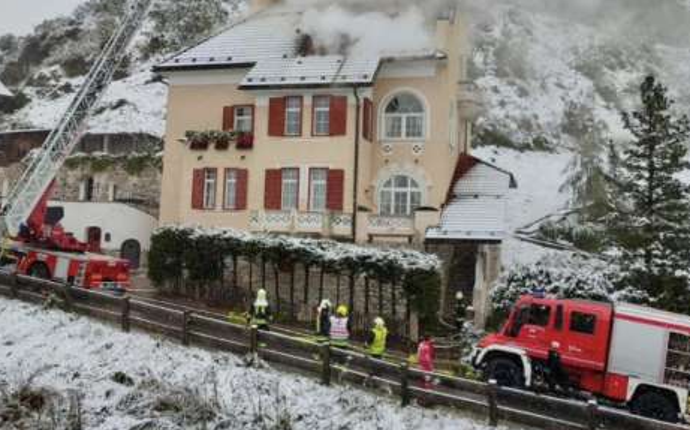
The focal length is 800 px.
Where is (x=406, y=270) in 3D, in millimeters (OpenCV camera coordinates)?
(2043, 1842, 26915)

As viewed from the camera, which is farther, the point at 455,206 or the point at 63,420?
the point at 455,206

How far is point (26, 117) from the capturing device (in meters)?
55.1

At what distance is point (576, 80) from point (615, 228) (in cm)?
4027

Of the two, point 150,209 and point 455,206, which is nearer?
point 455,206

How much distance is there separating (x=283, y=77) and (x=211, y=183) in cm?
537

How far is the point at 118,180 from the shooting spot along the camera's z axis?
45.3 m

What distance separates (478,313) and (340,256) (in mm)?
5704

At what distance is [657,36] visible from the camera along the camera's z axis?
79618mm

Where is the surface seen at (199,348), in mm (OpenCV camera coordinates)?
(-3432, 3145, 19044)

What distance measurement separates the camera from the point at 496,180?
32.9 metres

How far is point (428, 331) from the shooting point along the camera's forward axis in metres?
27.2

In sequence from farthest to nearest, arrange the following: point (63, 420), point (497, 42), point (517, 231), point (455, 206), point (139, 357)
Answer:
point (497, 42) > point (517, 231) > point (455, 206) > point (139, 357) > point (63, 420)

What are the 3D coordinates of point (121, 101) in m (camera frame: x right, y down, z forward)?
(-14.63, -7.46, 52.32)

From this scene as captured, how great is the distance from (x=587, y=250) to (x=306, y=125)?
15593 millimetres

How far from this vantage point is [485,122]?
56040 millimetres

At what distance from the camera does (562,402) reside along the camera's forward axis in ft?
49.9

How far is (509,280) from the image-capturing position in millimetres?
28430

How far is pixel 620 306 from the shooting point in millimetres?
18536

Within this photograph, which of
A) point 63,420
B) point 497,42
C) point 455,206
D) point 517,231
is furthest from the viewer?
point 497,42

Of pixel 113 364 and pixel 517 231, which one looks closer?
pixel 113 364

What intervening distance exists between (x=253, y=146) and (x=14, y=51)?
43.7m

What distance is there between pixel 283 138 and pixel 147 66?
30.3 metres
